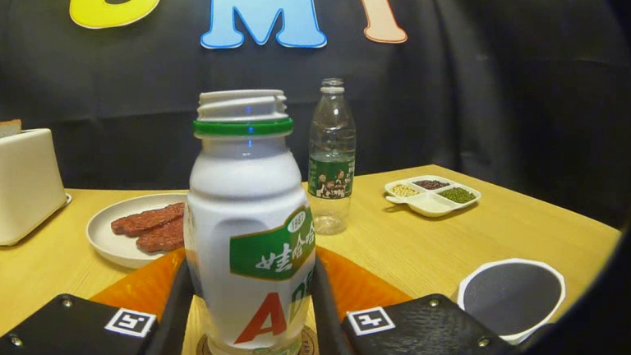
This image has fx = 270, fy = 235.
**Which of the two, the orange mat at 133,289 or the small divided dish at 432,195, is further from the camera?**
The small divided dish

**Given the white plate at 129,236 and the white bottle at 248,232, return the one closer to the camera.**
The white bottle

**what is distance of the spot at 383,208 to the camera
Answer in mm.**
~420 mm

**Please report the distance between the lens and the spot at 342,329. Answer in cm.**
~7.6 cm

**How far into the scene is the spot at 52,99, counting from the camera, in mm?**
~373 mm

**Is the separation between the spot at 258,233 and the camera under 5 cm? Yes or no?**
No

